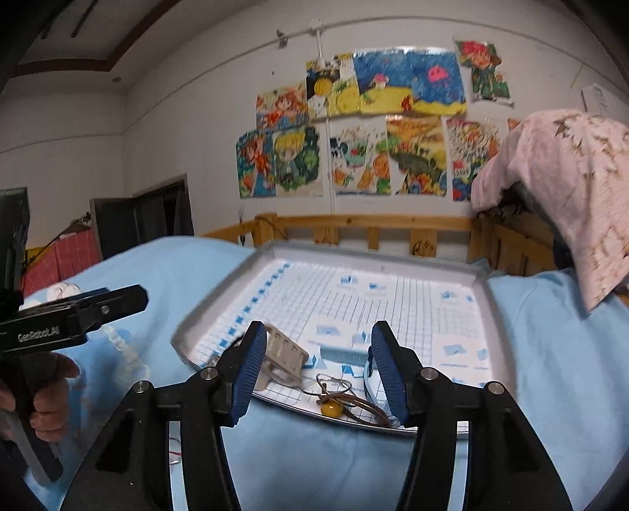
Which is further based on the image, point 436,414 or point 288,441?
point 288,441

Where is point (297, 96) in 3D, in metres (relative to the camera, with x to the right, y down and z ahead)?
(-0.093, -0.837, 0.980)

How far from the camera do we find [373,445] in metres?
0.142

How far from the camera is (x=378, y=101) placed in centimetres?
86.5

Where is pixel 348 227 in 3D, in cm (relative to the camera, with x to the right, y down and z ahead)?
(13.9, -17.1, 105.6)

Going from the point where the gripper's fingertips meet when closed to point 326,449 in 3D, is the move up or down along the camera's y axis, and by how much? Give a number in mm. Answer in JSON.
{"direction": "down", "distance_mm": 104}

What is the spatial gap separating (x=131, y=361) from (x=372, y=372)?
0.270 m

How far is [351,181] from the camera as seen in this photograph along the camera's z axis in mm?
1034

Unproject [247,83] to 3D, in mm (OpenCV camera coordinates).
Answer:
(-387, -1028, 1036)

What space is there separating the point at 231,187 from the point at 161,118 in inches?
39.70

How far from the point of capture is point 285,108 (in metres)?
1.023

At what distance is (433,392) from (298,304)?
0.247 meters

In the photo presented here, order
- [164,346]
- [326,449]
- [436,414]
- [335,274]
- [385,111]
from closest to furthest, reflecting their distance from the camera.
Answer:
[436,414], [326,449], [164,346], [335,274], [385,111]

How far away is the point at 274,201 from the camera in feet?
3.951

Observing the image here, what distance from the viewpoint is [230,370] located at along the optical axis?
7.7cm

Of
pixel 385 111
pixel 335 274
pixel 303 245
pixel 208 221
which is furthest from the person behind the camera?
pixel 208 221

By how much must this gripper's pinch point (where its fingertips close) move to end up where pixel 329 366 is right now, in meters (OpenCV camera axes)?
(0.011, 0.061, 0.092)

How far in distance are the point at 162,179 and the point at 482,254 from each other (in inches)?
82.16

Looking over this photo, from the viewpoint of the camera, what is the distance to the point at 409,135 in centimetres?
87.4

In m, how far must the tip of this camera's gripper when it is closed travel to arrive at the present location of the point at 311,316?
0.156

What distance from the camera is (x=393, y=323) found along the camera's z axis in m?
0.264

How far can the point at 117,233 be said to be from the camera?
56.23 inches

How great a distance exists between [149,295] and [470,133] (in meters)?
1.188

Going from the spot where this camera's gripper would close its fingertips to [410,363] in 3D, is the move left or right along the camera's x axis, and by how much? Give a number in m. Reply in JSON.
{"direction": "right", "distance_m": 0.034}

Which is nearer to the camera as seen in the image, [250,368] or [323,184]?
[250,368]

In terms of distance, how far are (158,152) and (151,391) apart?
204.7cm
